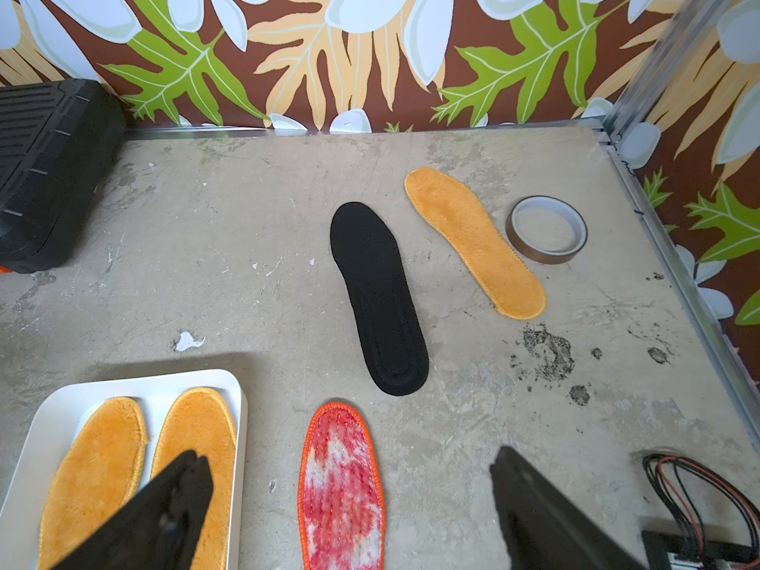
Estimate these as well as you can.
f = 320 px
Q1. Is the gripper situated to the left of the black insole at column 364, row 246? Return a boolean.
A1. true

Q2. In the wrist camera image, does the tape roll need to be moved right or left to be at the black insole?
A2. left

